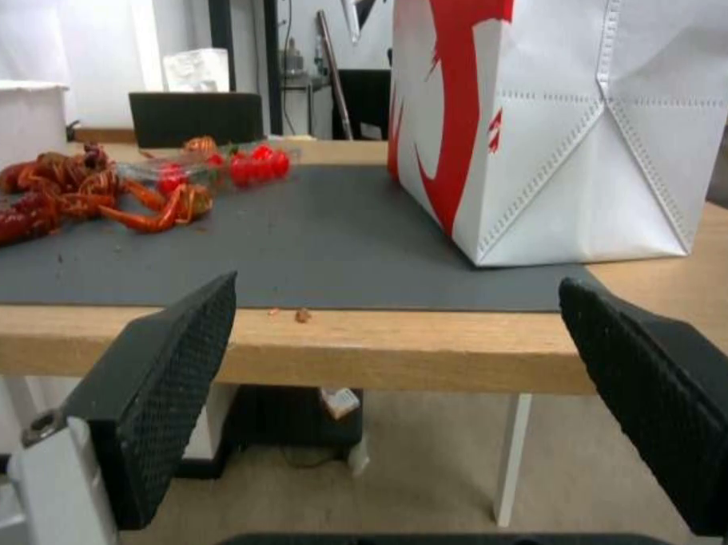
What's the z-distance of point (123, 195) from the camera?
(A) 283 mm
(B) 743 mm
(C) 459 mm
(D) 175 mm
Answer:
C
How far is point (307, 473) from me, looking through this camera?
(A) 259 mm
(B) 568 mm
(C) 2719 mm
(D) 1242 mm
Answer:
D
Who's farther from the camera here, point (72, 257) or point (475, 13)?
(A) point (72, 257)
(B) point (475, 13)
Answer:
A
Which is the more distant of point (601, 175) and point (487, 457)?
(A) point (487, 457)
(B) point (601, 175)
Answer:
A
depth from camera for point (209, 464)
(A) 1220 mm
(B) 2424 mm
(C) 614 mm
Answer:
A
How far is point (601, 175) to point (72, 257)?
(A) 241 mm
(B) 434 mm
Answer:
B
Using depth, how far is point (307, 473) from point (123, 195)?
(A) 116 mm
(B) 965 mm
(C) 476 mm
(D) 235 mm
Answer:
B
